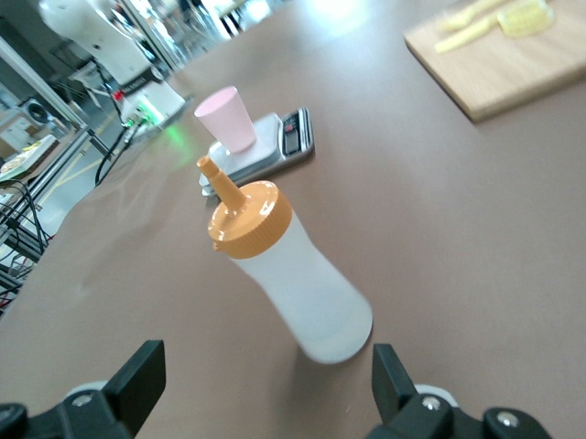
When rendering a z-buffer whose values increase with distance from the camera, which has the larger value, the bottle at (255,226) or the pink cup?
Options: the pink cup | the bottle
the pink cup

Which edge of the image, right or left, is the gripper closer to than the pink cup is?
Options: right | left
right

